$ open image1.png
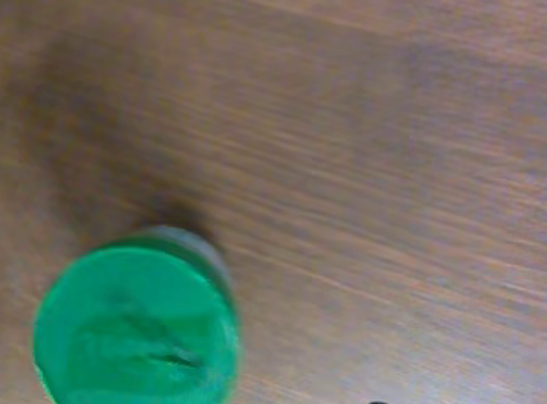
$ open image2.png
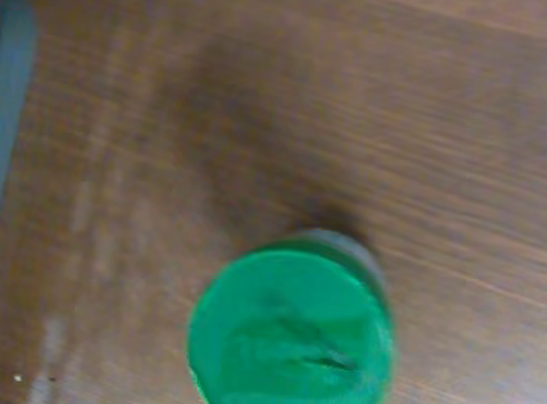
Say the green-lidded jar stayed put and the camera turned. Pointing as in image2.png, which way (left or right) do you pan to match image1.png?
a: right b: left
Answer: a
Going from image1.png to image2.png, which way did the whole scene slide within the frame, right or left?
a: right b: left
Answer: a
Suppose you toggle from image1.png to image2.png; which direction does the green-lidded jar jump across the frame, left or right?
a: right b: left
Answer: a
